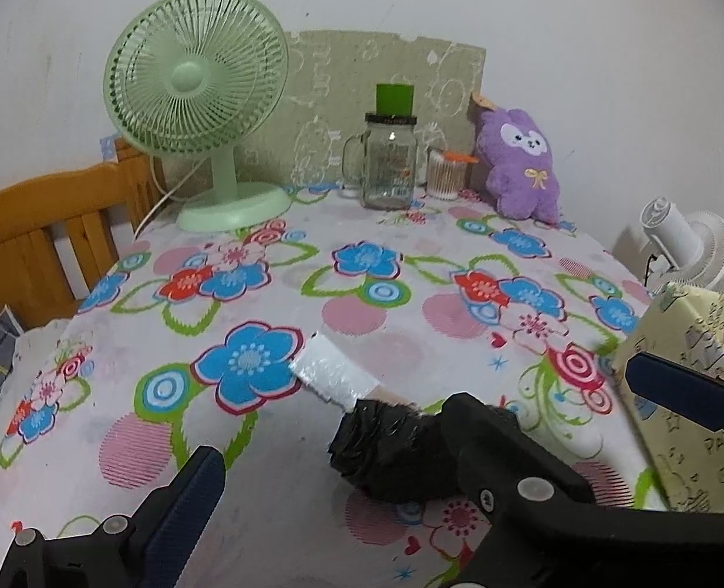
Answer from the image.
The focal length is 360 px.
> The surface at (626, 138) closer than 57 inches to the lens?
yes
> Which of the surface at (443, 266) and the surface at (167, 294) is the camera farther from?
the surface at (443, 266)
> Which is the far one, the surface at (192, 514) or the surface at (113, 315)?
the surface at (113, 315)
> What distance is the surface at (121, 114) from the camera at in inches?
12.3 inches
